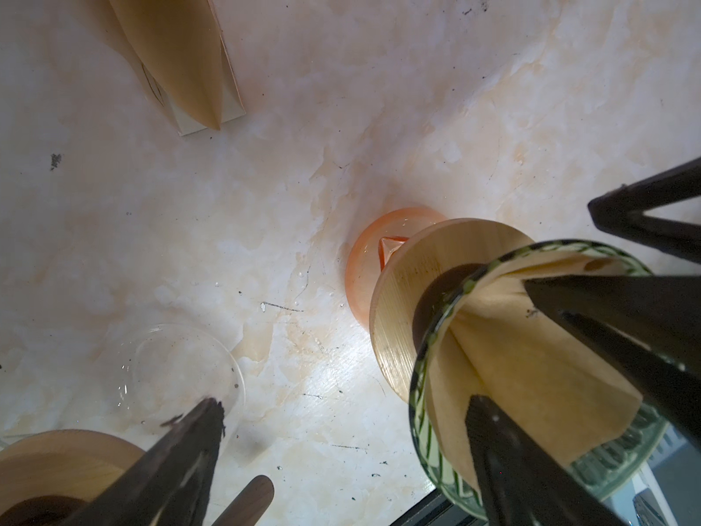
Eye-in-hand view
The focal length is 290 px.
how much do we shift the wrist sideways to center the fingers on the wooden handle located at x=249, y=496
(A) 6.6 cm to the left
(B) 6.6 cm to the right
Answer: A
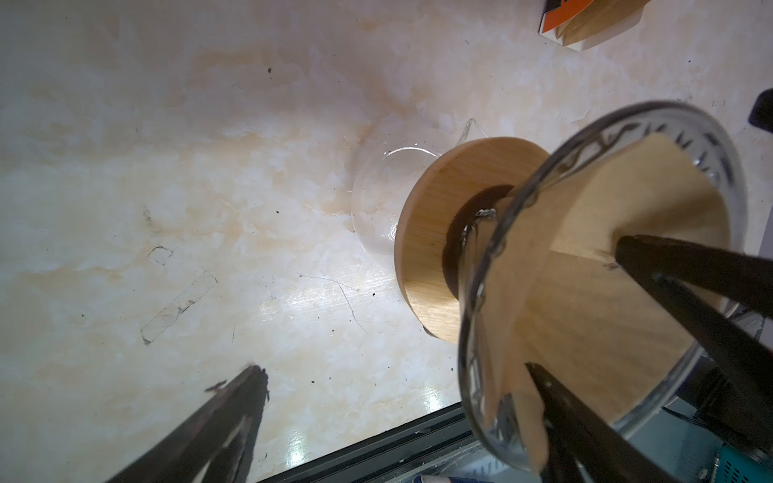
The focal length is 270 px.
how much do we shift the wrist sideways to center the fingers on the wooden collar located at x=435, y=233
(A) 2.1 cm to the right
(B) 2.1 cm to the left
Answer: A
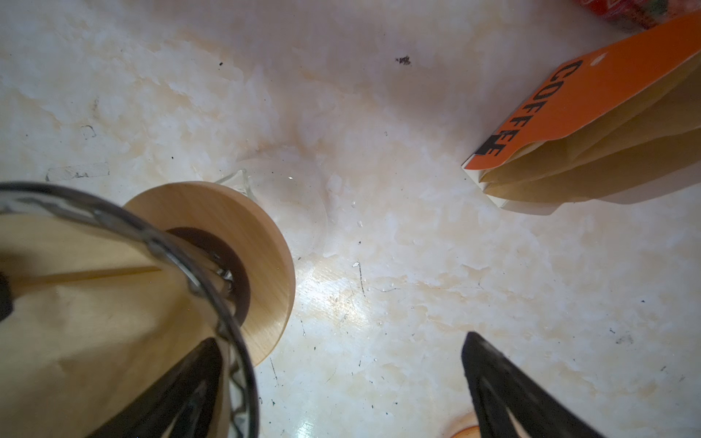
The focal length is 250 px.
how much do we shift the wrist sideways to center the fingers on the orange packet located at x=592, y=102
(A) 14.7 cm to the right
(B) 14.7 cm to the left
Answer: A
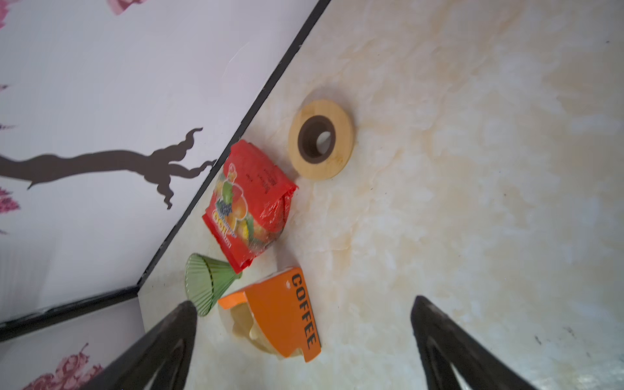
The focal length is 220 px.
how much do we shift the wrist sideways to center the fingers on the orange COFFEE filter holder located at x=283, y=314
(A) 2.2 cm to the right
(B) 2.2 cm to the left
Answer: B
